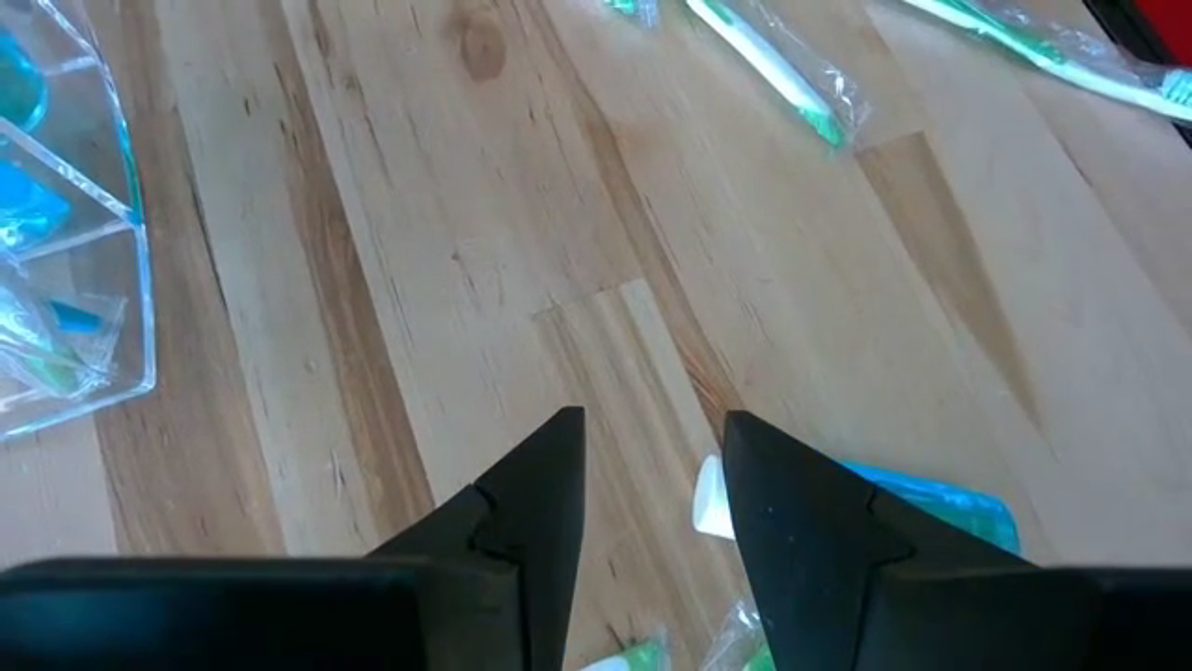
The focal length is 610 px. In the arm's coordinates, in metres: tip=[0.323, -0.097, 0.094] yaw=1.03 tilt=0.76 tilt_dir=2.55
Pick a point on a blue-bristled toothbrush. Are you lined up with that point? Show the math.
Blue-bristled toothbrush: pixel (1161, 94)
Where the gripper would land if it went straight down: (621, 512)
Offset right in the image ≈ 0.216 m
Offset up in the image ≈ 0.160 m
Image right, in the arm's axes = (cos(yaw), sin(yaw)) = (cos(1.03), sin(1.03)) = (0.515, 0.857)
Image up, in the arm's axes = (-sin(yaw), cos(yaw)) = (-0.857, 0.515)
Move = offset right · image right + offset up · image up = 0.216 · (0.515, 0.857) + 0.160 · (-0.857, 0.515) = (-0.026, 0.268) m
New position = tip + move = (0.323, -0.097) + (-0.026, 0.268) = (0.297, 0.171) m
Length of the move = √((-0.026)² + 0.268²) = 0.269 m
Lined up (within 0.02 m)? 0.269 ≥ 0.02, so no
